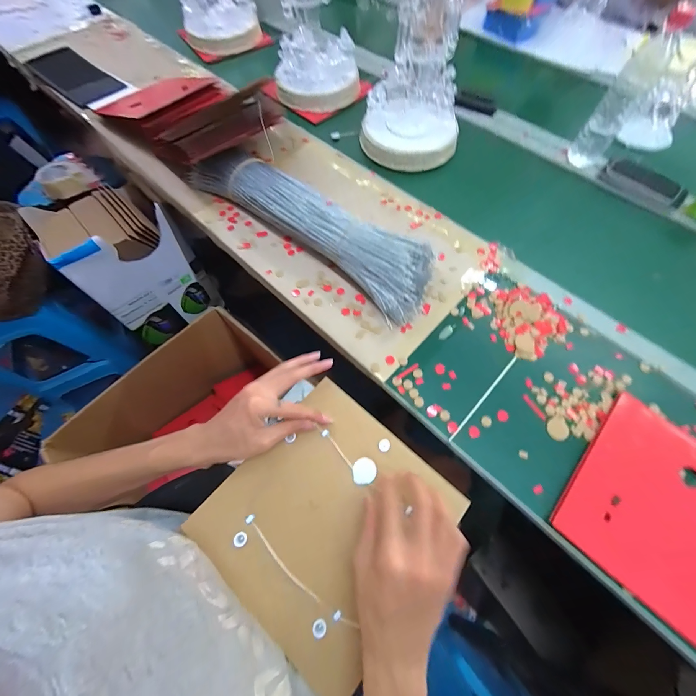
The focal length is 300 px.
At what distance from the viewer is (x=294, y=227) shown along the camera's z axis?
0.511 m

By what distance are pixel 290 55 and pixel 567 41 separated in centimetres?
89.8

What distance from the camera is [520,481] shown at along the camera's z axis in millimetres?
386

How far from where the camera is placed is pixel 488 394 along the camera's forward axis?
43.1 cm

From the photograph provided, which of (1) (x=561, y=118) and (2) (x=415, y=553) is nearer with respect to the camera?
(2) (x=415, y=553)

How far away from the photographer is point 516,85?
97.6cm

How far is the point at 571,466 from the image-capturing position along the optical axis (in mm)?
391

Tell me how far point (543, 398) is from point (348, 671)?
392 mm

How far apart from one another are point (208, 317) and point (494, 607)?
1148 mm

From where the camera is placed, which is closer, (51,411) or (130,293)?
(130,293)

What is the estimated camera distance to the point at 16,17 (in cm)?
106.8

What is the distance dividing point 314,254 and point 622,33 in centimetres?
119.4

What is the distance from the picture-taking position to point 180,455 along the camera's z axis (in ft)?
1.041

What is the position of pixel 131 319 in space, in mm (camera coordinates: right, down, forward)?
(-606, -80, 833)

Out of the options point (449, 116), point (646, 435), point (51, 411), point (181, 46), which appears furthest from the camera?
point (181, 46)

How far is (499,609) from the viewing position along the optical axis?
0.838 metres

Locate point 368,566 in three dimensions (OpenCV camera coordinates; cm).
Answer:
(1.8, 19.1, 26.1)

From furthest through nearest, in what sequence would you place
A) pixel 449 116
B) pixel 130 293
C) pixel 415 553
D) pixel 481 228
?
pixel 481 228 > pixel 130 293 > pixel 449 116 > pixel 415 553

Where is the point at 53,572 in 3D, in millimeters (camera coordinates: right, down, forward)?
(-171, 131, 173)

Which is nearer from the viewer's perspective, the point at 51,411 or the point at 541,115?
the point at 541,115

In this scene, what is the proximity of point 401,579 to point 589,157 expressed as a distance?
0.841 metres

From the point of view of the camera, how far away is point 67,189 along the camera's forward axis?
96.3 centimetres

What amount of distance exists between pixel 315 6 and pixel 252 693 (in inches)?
41.76
